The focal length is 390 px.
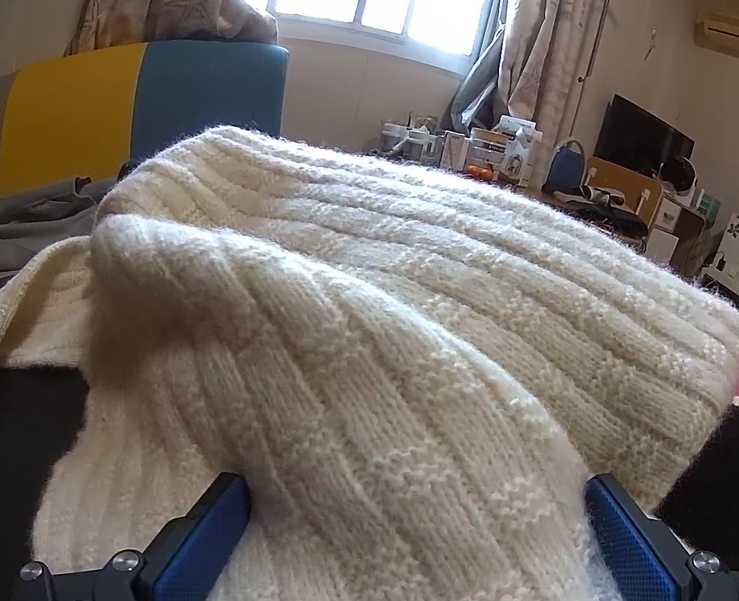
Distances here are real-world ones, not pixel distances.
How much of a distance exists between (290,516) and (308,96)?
1.292m

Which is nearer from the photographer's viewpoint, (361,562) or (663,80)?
(361,562)

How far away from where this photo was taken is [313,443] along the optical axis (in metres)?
0.087

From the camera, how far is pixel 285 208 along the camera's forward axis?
0.157 meters

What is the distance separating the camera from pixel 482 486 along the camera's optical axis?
0.249 ft

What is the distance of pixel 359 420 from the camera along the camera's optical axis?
0.284 feet

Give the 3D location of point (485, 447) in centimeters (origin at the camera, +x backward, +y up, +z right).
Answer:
(-8.1, -3.3, 2.6)

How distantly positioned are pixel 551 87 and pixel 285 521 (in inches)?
62.71

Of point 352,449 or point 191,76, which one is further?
point 191,76

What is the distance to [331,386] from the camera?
9.2 cm

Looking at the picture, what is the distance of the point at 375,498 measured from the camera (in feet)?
0.256

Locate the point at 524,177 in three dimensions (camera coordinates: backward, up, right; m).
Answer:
(-1.233, 0.438, 0.518)

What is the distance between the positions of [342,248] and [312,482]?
0.269ft

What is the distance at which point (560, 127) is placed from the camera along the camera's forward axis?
136.4 cm

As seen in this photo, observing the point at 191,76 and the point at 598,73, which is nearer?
the point at 191,76

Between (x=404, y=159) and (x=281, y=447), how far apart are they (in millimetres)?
1204

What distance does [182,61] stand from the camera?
2.408 ft

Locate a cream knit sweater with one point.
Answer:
(416, 308)
